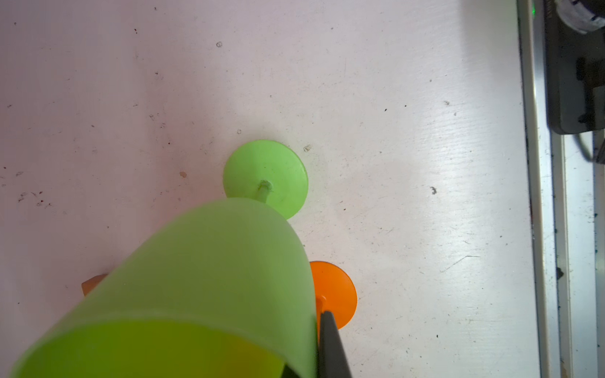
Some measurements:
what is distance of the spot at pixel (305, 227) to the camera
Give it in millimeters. 249 mm
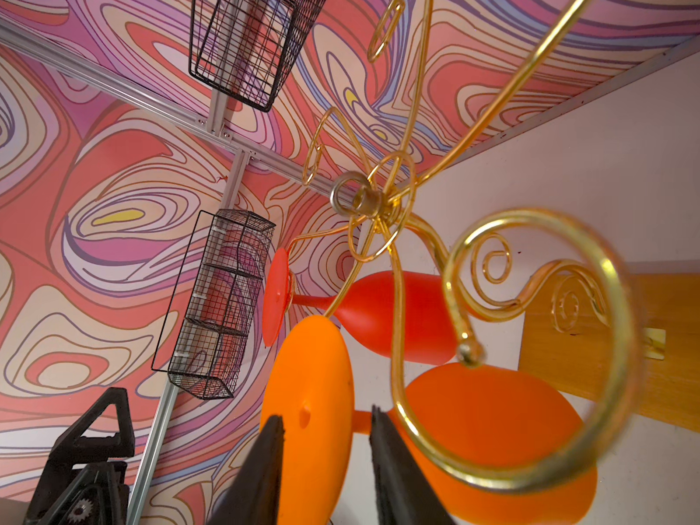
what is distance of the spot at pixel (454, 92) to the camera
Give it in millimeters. 504 mm
